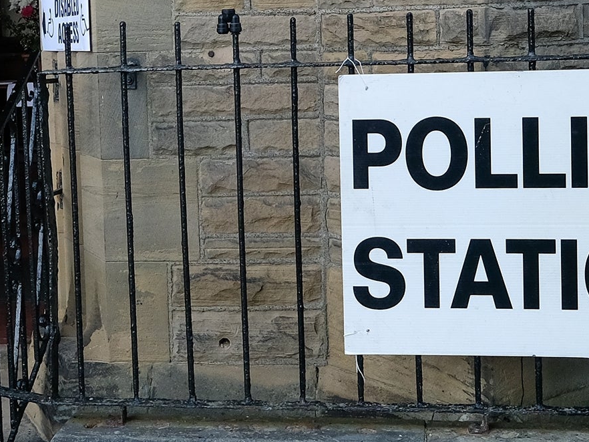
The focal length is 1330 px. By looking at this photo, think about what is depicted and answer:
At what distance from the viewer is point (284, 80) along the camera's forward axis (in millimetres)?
4128

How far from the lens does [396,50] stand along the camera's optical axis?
390cm

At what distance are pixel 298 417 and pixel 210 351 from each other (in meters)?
0.44

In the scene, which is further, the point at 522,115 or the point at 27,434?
the point at 27,434

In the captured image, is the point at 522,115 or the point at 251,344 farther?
the point at 251,344

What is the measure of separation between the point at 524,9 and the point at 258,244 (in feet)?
3.47

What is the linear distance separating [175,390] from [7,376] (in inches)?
22.4

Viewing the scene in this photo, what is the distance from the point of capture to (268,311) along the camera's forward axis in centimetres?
419

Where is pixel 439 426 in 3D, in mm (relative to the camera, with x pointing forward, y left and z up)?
(3787, -403, -577)

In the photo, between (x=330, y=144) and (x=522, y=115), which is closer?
(x=522, y=115)

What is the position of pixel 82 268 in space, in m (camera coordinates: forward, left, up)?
(4.42, 0.71, -0.16)

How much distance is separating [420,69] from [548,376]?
3.11 feet

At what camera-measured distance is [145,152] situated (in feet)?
13.7

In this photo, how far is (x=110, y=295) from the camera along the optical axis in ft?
13.8

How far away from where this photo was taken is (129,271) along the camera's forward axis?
3.70 meters

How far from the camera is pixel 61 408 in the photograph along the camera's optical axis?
3.93 meters

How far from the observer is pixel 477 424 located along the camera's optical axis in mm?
3732

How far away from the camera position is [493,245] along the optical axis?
350 centimetres

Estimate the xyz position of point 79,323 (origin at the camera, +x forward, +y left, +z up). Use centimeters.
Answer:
(378, 62, -29)

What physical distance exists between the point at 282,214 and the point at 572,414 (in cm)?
108

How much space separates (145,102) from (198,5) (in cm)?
34
